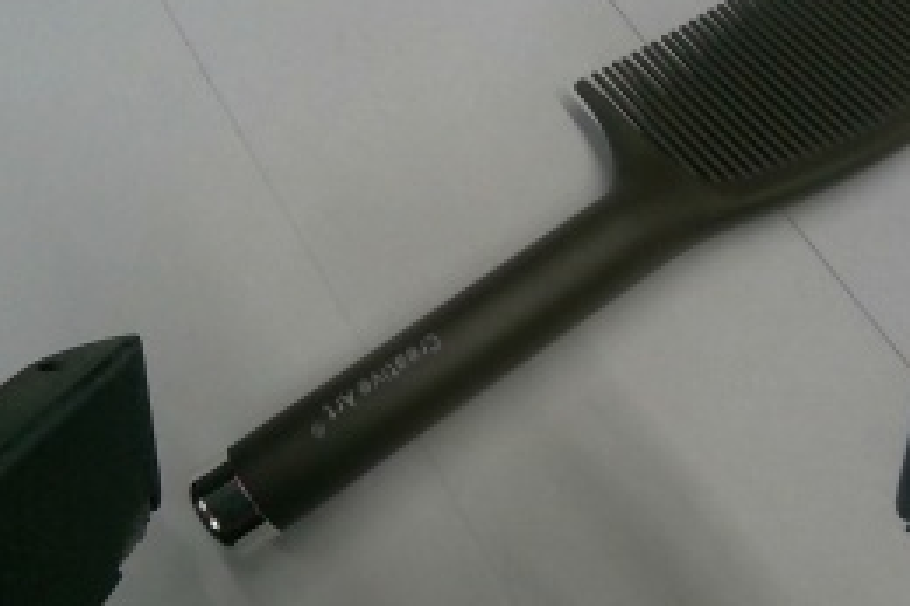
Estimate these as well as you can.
Question: If a detector's box for the handle at pixel (327,439) landed squarely on the dark plastic comb at pixel (806,75), is the box displaced to the right or left of where it belongs?
Answer: Right.

Question: Name the side of the dark plastic comb at pixel (806,75) where the handle at pixel (327,439) is, left or right.
Answer: Left.

